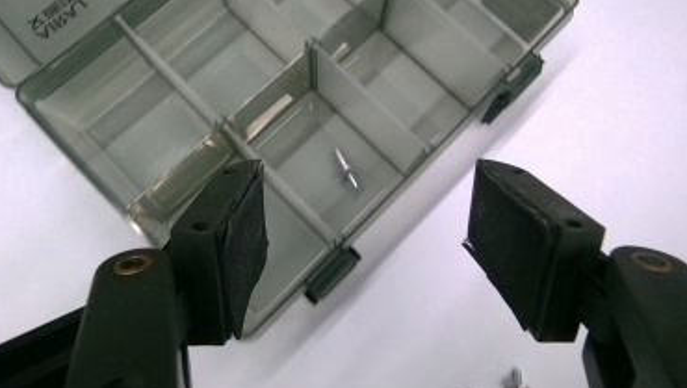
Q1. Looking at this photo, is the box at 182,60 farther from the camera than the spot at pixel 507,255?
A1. yes

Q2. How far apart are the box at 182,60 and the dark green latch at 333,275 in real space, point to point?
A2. 0.13 meters

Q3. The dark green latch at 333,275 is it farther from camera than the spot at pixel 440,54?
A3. no

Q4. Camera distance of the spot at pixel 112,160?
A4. 0.19 meters

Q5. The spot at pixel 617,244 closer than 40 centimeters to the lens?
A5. yes

